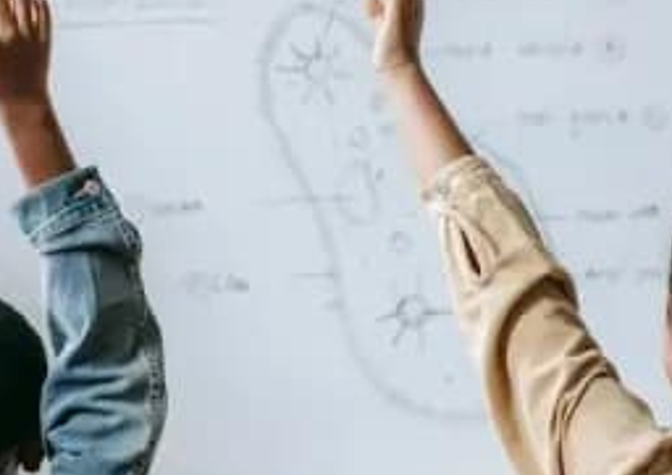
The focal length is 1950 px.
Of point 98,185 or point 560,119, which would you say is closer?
point 98,185

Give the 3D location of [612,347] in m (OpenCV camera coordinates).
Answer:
(0.46, 0.18, 3.27)

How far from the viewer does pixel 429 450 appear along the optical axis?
3.25m

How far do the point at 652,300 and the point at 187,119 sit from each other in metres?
0.83

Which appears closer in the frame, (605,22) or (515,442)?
(515,442)

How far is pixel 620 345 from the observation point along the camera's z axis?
327cm

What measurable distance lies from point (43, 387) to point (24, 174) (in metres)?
0.17

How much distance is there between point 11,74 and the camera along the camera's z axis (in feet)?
4.89

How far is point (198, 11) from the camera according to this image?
3.26m

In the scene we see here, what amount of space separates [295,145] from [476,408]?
530 mm

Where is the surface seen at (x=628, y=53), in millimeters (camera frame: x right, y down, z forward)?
(480, -301, 3280)

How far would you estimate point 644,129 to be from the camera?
129 inches

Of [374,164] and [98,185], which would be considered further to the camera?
[374,164]

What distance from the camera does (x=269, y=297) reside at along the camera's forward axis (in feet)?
10.6

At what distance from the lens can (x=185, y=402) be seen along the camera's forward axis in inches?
127

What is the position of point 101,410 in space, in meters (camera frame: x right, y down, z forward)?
(-0.18, 0.13, 1.47)

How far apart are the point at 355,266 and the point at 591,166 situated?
42cm

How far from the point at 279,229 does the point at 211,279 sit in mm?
140

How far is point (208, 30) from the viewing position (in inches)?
128

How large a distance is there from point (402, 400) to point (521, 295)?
1774mm

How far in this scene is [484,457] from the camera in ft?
10.7
